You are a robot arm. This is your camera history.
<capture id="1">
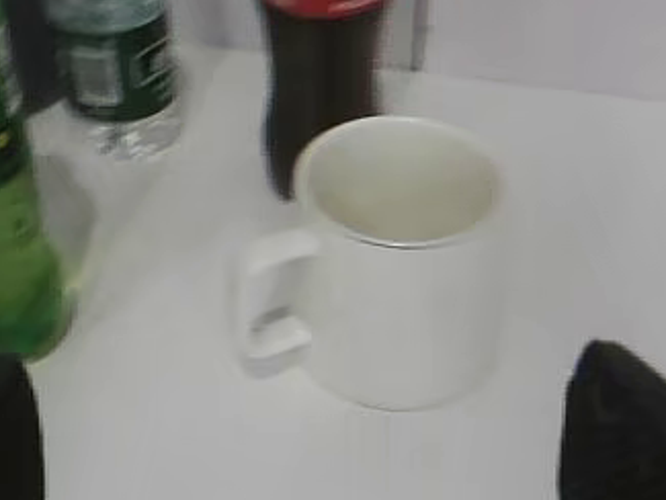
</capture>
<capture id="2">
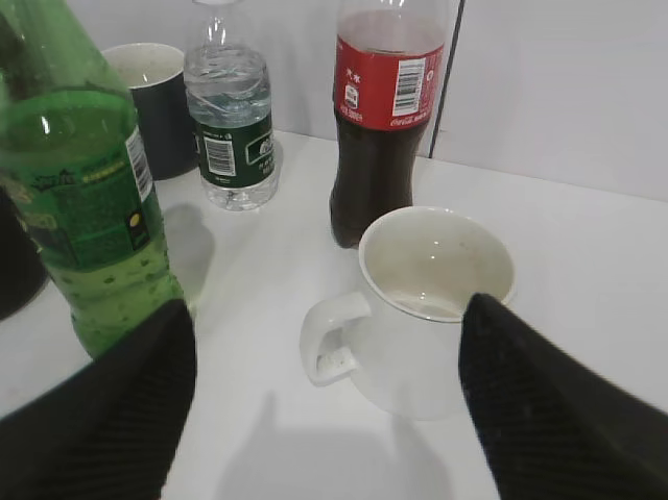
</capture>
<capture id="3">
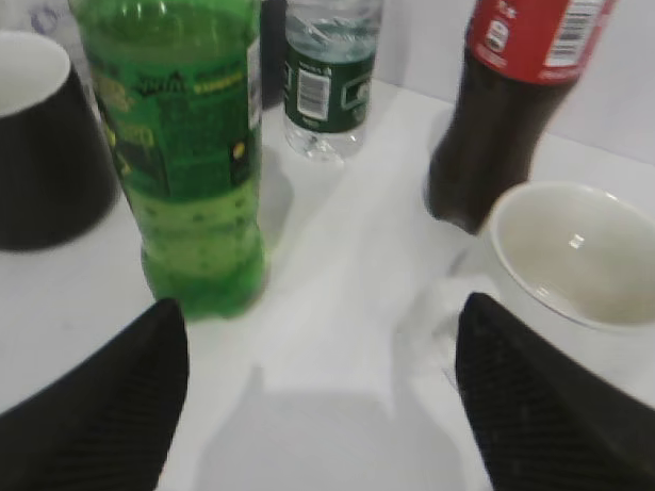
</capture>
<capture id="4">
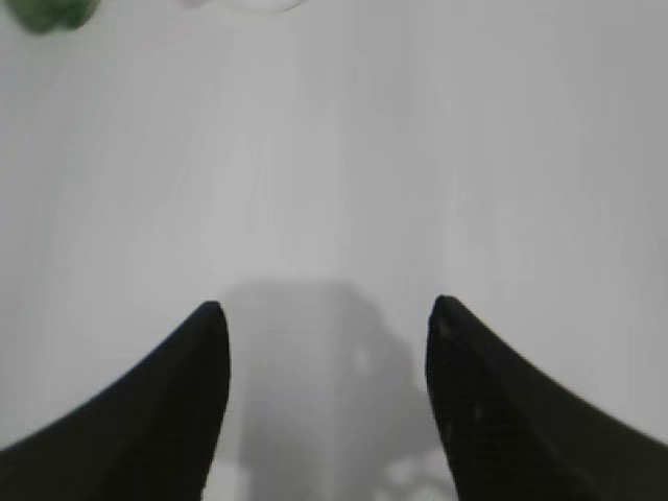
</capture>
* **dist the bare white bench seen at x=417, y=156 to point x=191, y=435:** 24.3 cm
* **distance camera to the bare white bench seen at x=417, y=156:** 30.7 cm
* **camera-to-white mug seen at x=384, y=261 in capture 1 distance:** 34.5 cm
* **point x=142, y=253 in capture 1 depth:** 45.2 cm
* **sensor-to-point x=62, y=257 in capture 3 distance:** 29.8 cm
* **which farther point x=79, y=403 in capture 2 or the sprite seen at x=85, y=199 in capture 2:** the sprite seen at x=85, y=199 in capture 2
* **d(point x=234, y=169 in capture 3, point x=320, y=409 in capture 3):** 11.6 cm
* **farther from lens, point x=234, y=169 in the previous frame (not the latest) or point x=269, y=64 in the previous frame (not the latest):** point x=269, y=64 in the previous frame (not the latest)
